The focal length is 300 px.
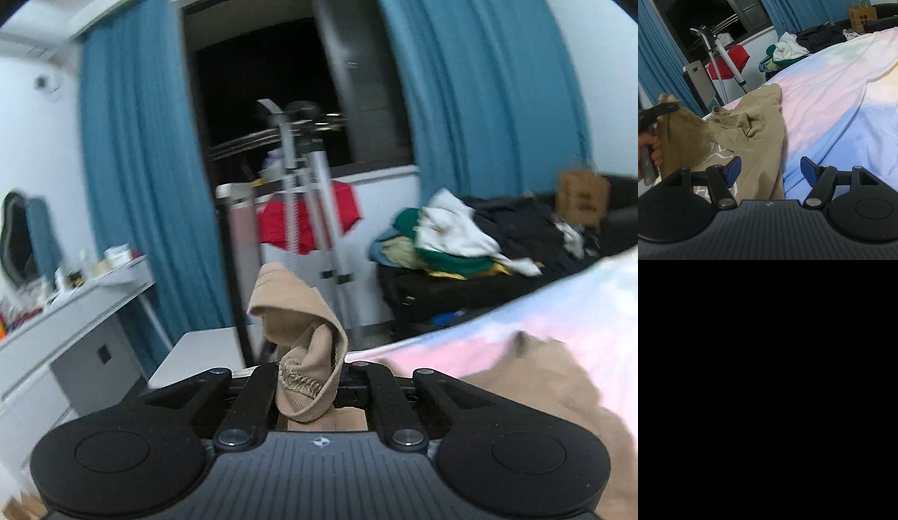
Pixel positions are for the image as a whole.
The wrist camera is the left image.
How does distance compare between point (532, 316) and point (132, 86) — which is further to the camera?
point (132, 86)

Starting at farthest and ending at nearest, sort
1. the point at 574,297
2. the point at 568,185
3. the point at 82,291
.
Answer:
the point at 568,185 > the point at 82,291 > the point at 574,297

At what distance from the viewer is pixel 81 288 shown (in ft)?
2.962

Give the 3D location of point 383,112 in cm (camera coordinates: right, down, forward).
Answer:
(32.6, -90.5, 141.1)

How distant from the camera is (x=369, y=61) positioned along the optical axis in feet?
4.289

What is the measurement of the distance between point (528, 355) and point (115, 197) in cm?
187.5

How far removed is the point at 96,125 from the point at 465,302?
212.0cm

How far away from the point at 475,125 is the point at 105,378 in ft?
7.850

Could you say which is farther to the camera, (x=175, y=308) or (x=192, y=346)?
(x=175, y=308)

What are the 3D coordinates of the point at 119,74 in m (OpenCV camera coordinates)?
(-1.209, -1.217, 1.127)

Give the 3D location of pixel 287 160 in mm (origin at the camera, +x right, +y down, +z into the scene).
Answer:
(-110, -370, 870)

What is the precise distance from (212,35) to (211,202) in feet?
3.830

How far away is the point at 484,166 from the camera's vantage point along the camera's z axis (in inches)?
50.75

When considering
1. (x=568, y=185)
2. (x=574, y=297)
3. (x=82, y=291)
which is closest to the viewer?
(x=574, y=297)

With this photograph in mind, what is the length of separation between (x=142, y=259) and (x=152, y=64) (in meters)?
1.118

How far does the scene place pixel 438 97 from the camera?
45.90 inches

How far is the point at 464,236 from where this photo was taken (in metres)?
0.925

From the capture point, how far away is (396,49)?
43.78 inches

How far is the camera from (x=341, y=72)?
132.3 centimetres

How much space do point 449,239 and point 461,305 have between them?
22.3cm

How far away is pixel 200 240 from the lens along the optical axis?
1442mm

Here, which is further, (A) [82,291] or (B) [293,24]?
(B) [293,24]

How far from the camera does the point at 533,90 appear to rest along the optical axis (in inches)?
43.80
